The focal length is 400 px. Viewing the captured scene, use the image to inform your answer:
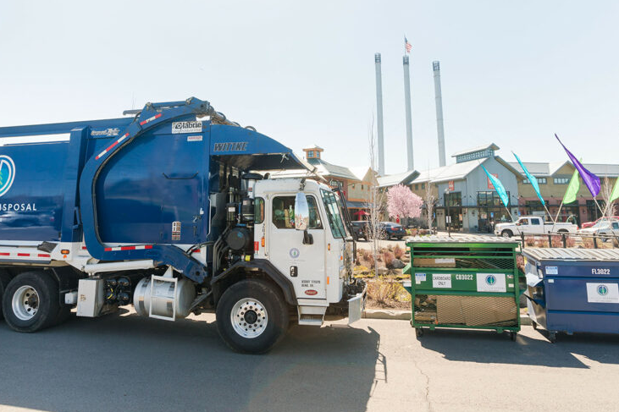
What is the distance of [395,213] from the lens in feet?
156

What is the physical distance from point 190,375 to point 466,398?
3.37 meters

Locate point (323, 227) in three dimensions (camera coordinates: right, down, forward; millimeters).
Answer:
(186, 309, 6138)

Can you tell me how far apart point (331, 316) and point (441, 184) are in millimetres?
48222

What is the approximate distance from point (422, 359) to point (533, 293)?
2.93m

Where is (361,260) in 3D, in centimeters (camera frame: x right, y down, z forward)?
(178, 192, 1456)

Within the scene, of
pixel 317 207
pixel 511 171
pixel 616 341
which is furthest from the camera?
pixel 511 171

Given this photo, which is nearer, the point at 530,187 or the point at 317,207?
the point at 317,207

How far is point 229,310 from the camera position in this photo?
623 cm

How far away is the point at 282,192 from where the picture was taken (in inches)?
247

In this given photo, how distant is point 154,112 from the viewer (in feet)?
22.5

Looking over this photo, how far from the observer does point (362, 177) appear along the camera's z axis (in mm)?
56773

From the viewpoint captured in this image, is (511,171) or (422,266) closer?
(422,266)

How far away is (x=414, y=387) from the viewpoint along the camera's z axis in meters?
5.21

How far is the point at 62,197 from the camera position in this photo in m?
6.88

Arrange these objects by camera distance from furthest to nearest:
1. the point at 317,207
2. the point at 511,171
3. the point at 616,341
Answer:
the point at 511,171, the point at 616,341, the point at 317,207

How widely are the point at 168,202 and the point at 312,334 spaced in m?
3.49

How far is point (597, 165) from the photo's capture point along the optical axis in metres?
60.3

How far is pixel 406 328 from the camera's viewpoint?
7.90m

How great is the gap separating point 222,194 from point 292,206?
146 centimetres

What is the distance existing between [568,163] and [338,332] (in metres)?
58.0

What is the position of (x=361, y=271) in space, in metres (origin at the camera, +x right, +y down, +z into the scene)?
(1.54, 1.98, 12.67)

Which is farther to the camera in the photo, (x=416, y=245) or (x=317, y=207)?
(x=416, y=245)
